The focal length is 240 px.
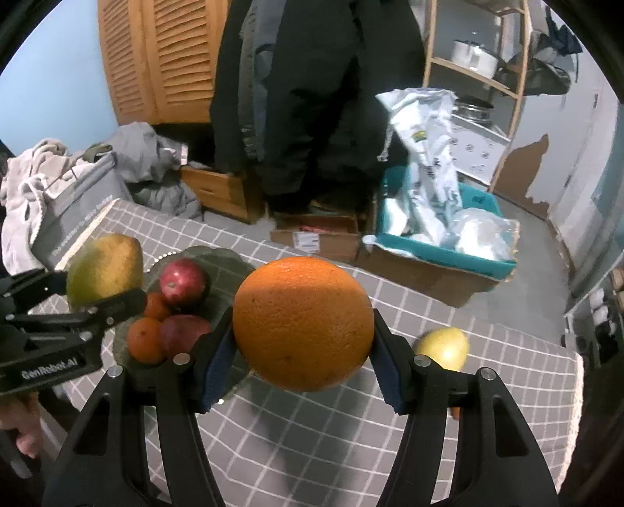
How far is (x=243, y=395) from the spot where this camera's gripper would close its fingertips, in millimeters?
185

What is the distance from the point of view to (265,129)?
48.1cm

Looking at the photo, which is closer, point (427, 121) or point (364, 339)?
point (364, 339)

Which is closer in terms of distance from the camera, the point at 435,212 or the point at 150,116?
the point at 435,212

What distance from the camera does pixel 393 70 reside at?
388 mm

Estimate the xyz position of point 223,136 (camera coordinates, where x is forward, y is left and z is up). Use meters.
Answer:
(0.567, 0.210, 0.310)

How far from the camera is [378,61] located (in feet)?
1.21

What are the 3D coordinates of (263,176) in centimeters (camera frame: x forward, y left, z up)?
(56.1, 9.4, 18.4)

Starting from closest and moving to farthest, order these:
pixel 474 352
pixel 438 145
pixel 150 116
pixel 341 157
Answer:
pixel 474 352 → pixel 438 145 → pixel 341 157 → pixel 150 116

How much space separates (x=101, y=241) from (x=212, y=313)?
233mm

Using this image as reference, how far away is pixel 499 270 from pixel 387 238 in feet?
0.95

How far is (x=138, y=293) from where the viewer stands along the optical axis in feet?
0.43

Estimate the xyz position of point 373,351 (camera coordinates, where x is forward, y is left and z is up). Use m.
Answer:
(0.092, -0.030, -0.042)

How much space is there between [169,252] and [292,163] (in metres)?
0.33

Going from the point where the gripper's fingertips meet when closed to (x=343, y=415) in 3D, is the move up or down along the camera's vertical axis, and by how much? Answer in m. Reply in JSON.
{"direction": "down", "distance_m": 0.155}

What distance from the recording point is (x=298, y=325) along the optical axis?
81mm

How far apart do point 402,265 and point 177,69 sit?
0.87m

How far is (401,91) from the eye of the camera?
0.35m

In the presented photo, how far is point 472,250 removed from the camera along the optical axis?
436 mm

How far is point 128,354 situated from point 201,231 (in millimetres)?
250

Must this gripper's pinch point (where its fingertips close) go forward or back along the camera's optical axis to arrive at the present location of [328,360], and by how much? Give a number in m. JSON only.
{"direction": "back", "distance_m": 0.049}

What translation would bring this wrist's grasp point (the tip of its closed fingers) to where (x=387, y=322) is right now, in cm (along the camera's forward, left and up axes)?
(18.0, -11.8, -6.1)

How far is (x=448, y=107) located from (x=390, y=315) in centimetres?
48.4

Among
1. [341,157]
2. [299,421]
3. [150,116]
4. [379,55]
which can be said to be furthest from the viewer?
[150,116]

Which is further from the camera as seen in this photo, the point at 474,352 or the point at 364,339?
the point at 474,352

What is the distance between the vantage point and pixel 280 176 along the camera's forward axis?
543 millimetres

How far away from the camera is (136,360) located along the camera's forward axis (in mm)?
250
